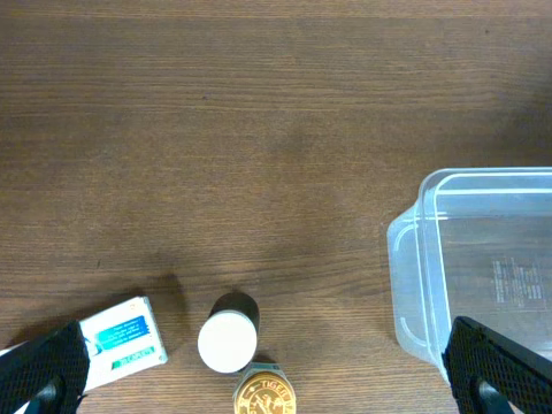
The distance from the camera to the spot at pixel (268,101) comes out to 351 mm.
The depth of the spot at pixel (125,207) is 316 mm.
From the lens, the spot at pixel (535,144) is about 355 mm away.
The spot at pixel (213,240) lies at roughly 313 mm from the camera.
